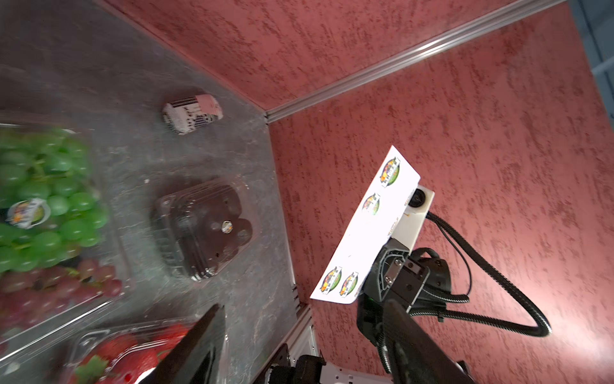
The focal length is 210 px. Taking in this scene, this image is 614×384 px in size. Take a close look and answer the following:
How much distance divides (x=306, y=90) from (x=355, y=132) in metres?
0.24

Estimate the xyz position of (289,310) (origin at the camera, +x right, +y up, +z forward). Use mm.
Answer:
(-50, -366, 705)

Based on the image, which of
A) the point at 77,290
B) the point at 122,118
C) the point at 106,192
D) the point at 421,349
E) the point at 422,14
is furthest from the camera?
the point at 422,14

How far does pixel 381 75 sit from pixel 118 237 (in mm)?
827

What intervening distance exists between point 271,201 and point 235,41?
43.6 centimetres

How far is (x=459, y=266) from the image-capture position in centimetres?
66.6

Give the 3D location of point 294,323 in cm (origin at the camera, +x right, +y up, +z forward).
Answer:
(-3.4, -41.7, 72.2)

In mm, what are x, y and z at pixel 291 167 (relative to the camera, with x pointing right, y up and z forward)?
(-56, 89, 884)

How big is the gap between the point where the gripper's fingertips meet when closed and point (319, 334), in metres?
0.88

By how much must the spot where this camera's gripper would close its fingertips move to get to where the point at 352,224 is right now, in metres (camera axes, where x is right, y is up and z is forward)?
(0.034, 0.028, 0.058)

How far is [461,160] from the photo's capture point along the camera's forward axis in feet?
2.19

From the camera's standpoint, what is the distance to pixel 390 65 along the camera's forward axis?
0.73m

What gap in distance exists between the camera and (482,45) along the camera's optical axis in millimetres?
654

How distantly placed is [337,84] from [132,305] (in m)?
0.80

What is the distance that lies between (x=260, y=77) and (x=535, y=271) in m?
0.95

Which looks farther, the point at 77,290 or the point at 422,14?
the point at 422,14

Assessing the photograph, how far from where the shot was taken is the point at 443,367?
0.06 m

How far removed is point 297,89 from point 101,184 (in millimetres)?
642

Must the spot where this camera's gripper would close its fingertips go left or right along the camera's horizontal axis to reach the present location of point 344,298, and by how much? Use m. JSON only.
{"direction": "right", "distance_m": 0.033}

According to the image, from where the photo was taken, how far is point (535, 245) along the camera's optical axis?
0.60 metres

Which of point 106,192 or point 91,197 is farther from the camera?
point 106,192

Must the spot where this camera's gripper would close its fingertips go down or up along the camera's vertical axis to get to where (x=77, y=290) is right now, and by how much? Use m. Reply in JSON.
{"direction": "down", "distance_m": 0.050}

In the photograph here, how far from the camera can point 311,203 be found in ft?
2.78

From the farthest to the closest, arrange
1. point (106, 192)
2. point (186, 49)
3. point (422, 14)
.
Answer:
point (422, 14) → point (186, 49) → point (106, 192)

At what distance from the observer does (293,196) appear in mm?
878

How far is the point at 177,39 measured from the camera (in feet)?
1.59

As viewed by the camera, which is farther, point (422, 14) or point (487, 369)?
point (487, 369)
